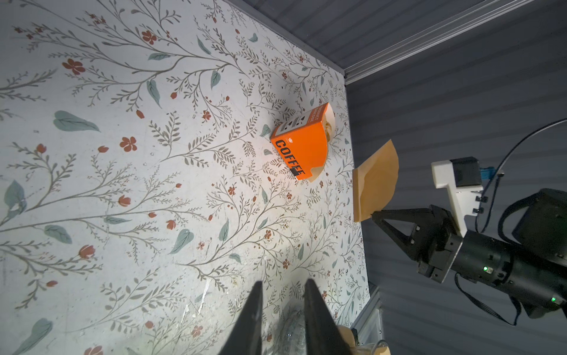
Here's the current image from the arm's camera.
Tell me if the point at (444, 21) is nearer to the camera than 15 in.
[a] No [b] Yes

[a] No

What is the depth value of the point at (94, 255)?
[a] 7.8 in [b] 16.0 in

[a] 7.8 in

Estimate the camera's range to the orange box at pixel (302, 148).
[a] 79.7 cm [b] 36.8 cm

[b] 36.8 cm

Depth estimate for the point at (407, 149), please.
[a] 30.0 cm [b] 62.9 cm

[b] 62.9 cm

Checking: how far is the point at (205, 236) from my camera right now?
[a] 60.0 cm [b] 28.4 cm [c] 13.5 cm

[b] 28.4 cm

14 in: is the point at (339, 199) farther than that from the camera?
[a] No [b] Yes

[b] Yes

